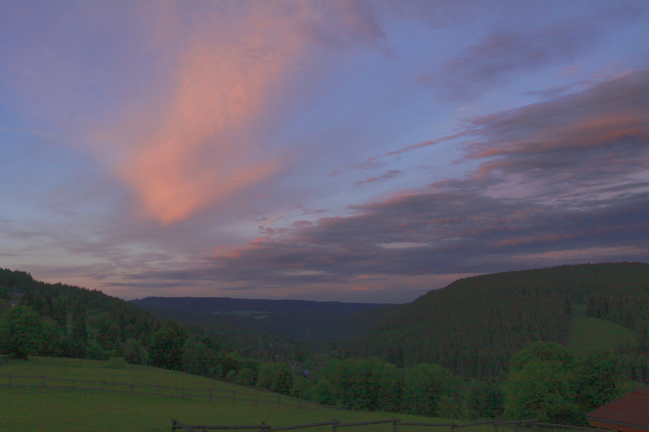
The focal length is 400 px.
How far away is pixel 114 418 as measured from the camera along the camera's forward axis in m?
26.0

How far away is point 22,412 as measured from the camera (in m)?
25.4

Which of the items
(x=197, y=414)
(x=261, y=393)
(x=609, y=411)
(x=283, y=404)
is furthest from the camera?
(x=261, y=393)

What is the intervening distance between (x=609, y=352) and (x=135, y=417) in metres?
61.9

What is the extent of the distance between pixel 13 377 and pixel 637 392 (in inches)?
2092

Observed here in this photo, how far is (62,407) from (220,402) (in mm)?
18320

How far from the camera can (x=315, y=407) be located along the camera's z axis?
51344 mm

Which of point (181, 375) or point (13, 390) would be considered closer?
point (13, 390)

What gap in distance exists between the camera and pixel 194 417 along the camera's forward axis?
30672mm

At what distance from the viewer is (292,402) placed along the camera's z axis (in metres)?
53.7

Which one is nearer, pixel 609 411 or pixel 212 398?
pixel 609 411

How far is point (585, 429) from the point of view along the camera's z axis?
960 inches

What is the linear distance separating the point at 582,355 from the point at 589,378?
15.5m

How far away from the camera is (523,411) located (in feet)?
172

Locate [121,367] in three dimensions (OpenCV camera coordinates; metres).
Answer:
(-35.45, 26.54, 69.81)

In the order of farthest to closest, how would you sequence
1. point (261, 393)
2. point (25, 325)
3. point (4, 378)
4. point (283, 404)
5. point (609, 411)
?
1. point (25, 325)
2. point (261, 393)
3. point (283, 404)
4. point (4, 378)
5. point (609, 411)

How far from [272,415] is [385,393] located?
158ft

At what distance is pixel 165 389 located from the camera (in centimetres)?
4822

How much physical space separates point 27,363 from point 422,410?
230 feet

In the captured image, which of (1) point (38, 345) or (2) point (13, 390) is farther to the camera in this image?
(1) point (38, 345)

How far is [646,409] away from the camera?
2355 cm

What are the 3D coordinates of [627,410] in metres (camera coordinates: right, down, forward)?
(18.19, 11.68, 23.91)

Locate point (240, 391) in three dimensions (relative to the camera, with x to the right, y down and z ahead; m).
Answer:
(-12.11, 25.23, 57.28)
